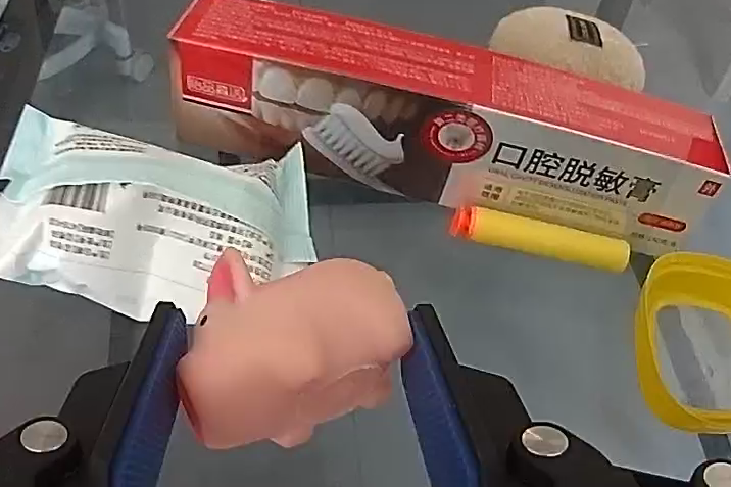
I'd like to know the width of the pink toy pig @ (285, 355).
3.5 centimeters.
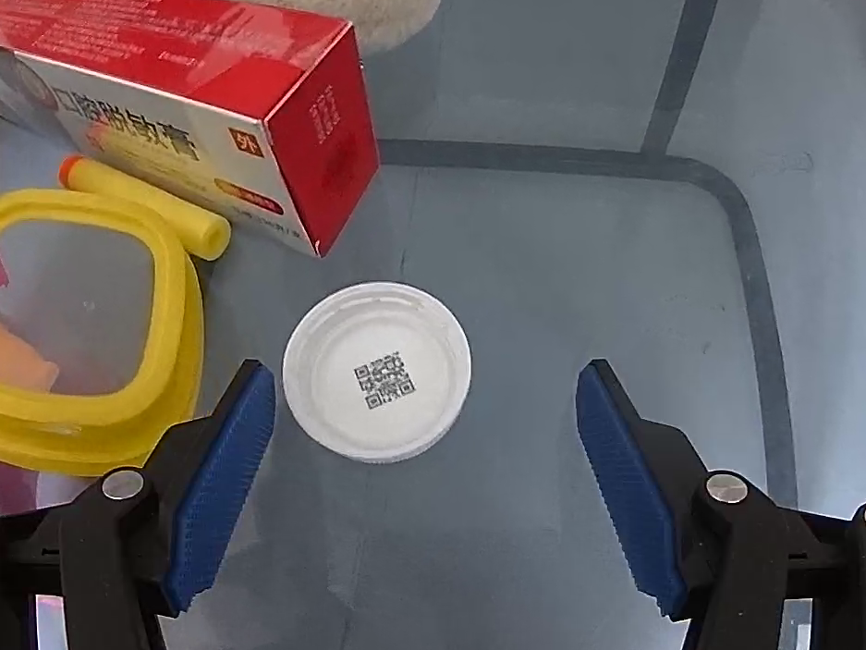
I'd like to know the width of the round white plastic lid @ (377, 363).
4.2 centimeters.
